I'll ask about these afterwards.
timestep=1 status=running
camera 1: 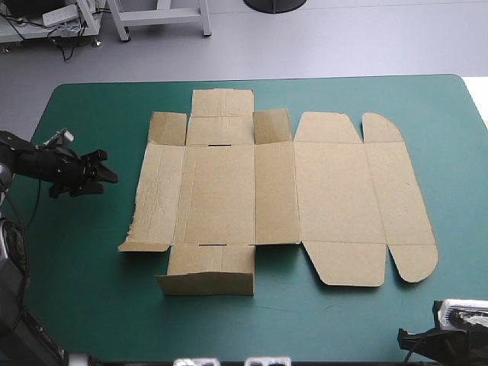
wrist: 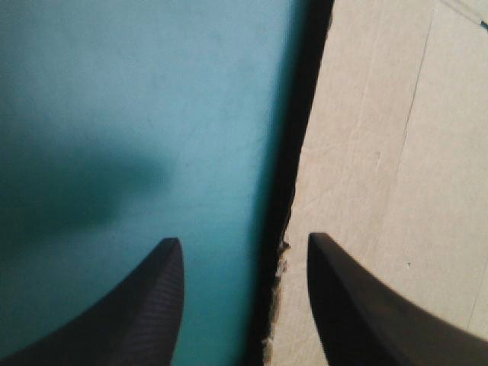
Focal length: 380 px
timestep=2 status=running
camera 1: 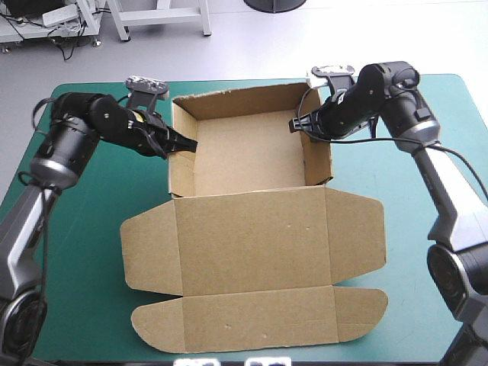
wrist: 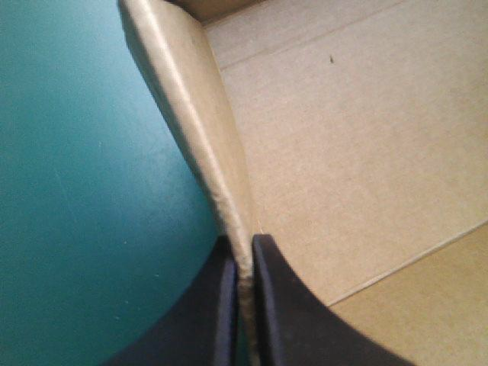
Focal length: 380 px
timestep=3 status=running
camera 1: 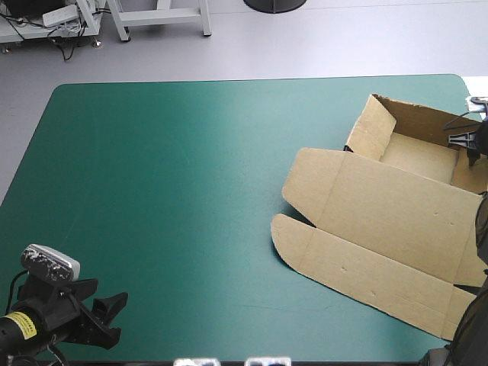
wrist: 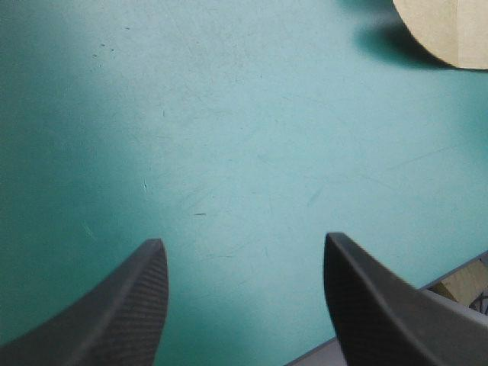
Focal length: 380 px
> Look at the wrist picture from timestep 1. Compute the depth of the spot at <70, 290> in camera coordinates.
5.4 inches
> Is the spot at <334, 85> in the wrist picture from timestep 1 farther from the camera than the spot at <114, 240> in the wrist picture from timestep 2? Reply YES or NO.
NO
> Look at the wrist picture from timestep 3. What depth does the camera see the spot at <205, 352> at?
10.8 inches
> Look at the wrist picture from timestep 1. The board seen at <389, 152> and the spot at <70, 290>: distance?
7.3 inches
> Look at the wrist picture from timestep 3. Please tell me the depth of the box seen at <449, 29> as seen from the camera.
14.1 inches
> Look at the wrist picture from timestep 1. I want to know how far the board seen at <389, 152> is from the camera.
9.0 inches
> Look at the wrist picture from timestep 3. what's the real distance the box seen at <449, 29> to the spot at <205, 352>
13.9 inches
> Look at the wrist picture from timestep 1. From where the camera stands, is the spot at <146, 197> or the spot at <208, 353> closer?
The spot at <146, 197>
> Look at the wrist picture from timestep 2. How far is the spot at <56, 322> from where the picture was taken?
11.3 inches
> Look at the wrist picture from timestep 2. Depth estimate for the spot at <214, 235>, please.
12.2 inches
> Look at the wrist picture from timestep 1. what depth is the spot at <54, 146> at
4.9 inches
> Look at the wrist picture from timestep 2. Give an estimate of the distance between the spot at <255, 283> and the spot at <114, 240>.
9.0 inches
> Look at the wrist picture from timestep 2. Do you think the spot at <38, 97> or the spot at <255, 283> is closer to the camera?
The spot at <255, 283>
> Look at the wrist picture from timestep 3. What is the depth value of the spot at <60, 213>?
11.6 inches
